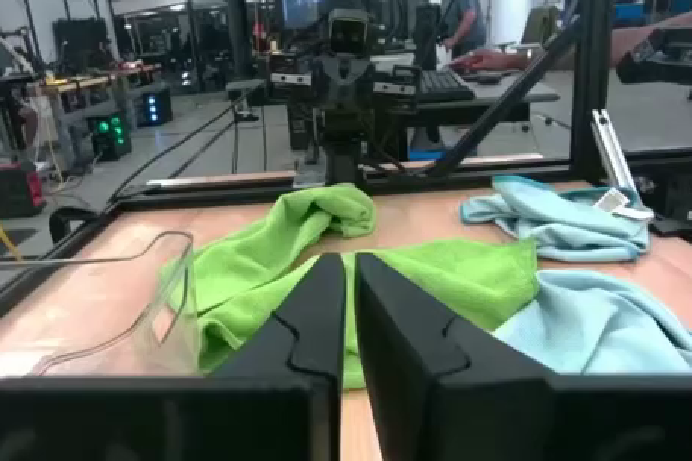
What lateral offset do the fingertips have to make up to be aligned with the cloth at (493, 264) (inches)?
7.1 in to the right
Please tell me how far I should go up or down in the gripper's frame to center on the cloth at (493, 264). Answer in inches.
7.2 in down
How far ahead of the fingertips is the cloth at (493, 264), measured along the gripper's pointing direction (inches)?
13.7 in
